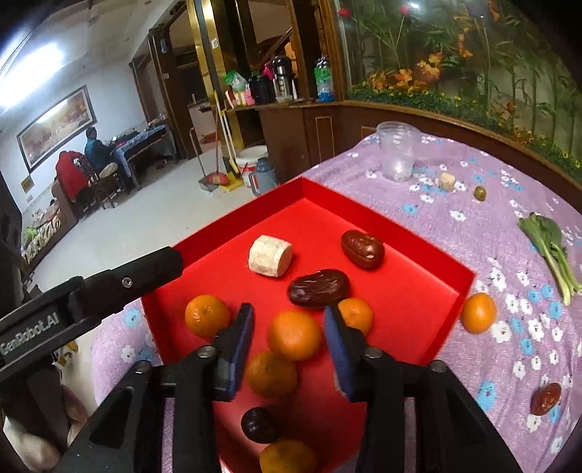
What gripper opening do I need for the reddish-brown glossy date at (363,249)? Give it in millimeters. about 31 mm
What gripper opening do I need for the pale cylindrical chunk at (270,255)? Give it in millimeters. about 40 mm
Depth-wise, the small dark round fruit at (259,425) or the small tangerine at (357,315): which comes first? the small dark round fruit
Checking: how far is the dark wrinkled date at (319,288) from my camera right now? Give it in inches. about 7 in
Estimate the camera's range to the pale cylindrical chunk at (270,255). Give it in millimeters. about 193 mm
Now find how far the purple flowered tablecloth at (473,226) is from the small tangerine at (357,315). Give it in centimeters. about 23 cm
